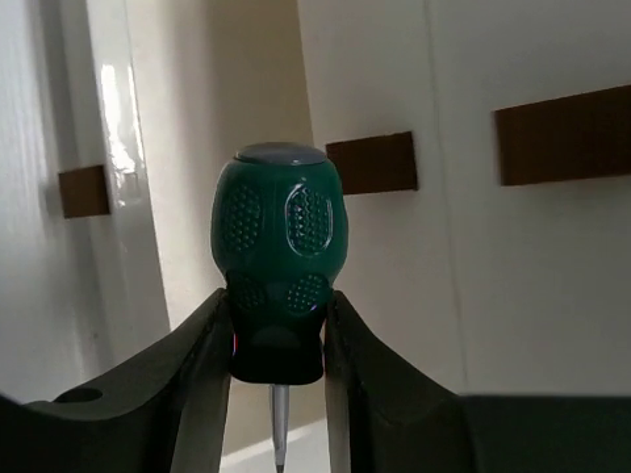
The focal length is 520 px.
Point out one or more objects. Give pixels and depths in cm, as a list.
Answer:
- stubby green-handled screwdriver (275, 234): 11.9 cm

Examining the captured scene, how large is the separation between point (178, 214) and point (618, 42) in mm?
211

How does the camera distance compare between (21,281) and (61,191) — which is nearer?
(61,191)

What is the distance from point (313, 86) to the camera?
22.0 cm

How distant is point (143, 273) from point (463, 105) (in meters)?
0.13

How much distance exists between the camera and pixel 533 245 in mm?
145

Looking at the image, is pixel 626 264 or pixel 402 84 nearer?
pixel 626 264

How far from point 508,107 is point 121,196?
0.13 m

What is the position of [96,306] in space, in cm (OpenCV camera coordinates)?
(-10.9, 3.5, 25.3)

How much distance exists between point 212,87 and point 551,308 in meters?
0.21

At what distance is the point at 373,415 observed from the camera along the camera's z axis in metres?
0.06

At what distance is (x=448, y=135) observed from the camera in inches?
6.42

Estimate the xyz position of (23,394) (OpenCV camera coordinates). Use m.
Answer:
(-0.138, 0.075, 0.237)

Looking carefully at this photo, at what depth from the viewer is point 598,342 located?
0.14 metres

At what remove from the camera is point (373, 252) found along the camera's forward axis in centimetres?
20.4

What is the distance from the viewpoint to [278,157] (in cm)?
12.2

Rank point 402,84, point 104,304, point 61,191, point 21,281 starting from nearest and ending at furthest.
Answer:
point 402,84 → point 61,191 → point 21,281 → point 104,304

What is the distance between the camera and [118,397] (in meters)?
0.07
